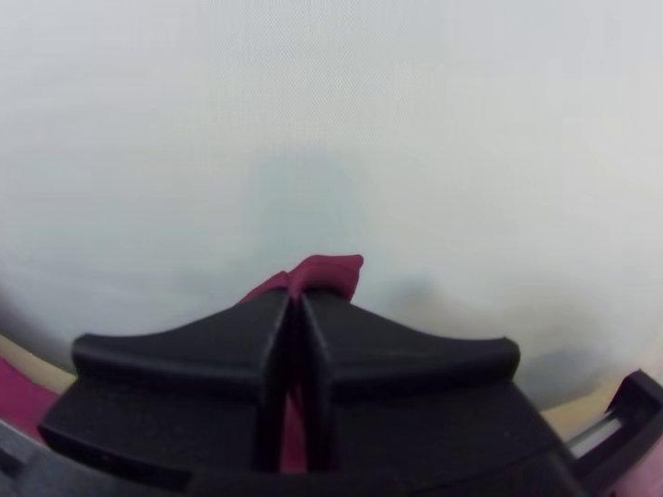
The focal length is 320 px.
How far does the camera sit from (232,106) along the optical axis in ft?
0.45

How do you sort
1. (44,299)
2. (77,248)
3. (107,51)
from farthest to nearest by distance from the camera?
(44,299), (77,248), (107,51)

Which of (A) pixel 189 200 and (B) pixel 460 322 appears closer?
(A) pixel 189 200

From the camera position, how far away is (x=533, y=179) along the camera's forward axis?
0.17m

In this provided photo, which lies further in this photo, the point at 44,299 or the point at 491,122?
the point at 44,299

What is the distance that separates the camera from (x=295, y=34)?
12.1 cm

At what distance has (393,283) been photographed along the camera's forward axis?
206 mm

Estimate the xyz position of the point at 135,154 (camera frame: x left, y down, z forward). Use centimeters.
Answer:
(10.9, -5.1, 14.7)

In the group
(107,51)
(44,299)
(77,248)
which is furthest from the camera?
(44,299)

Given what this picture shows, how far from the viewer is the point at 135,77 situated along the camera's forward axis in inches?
4.84

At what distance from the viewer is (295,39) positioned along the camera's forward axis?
0.12 metres

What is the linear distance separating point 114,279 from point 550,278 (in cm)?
34.6

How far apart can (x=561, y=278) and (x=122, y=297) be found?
14.27 inches

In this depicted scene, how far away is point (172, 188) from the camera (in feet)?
0.53

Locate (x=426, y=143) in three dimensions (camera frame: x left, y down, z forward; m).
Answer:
(-0.051, -0.054, 0.155)

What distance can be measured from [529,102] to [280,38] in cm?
14.2

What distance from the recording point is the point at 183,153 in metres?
0.15

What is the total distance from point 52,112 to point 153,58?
0.09m

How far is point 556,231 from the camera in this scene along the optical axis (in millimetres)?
195

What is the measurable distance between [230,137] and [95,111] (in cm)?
8.6

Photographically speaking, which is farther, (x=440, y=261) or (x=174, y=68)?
(x=440, y=261)

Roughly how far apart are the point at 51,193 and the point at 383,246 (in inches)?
9.07

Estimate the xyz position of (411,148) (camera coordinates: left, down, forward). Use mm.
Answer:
(-43, -51, 156)
